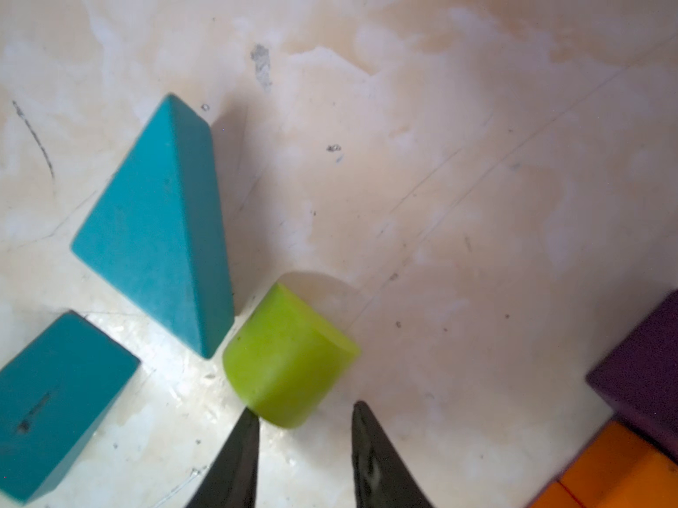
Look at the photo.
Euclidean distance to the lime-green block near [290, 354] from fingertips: 1.1 in
